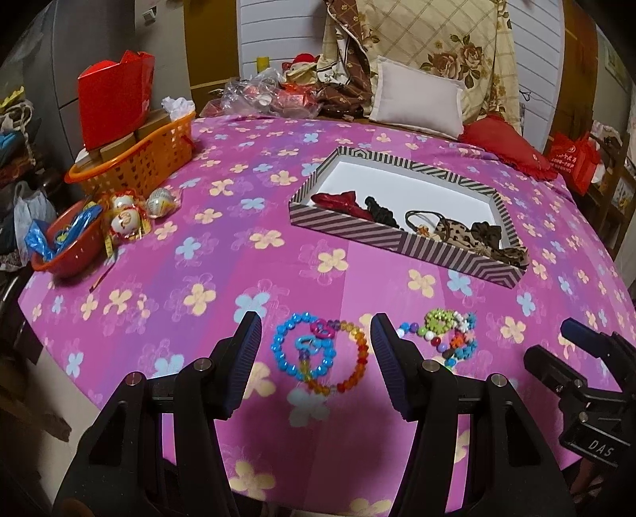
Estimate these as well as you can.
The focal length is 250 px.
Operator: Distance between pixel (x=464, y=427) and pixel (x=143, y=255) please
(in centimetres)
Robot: Close to 43.0 cm.
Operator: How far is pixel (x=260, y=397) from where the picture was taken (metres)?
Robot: Estimated at 0.177 m.
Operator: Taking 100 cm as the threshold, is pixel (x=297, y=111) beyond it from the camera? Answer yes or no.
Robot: no
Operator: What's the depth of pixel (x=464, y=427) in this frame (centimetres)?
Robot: 14.8 cm or so.
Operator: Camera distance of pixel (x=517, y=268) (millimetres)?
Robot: 225 mm from the camera.
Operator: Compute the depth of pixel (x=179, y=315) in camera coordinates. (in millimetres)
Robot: Depth: 228 mm.
